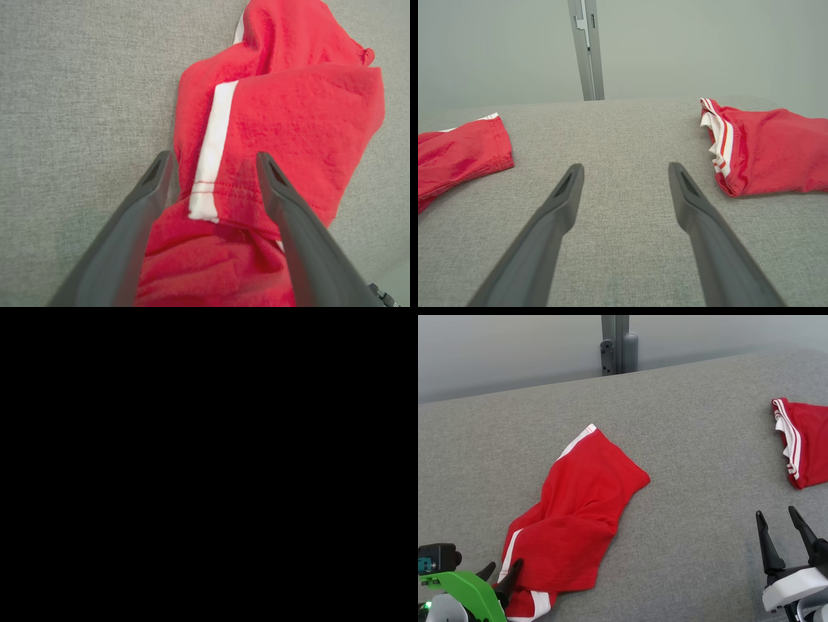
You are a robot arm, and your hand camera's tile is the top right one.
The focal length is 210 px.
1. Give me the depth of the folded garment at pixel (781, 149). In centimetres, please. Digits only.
23.2
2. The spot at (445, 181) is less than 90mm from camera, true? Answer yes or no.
no
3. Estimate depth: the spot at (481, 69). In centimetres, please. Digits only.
67.4
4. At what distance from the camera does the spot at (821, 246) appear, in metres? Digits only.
0.177
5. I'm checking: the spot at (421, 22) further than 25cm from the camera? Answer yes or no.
yes
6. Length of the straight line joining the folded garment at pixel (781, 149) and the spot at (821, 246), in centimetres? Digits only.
10.2
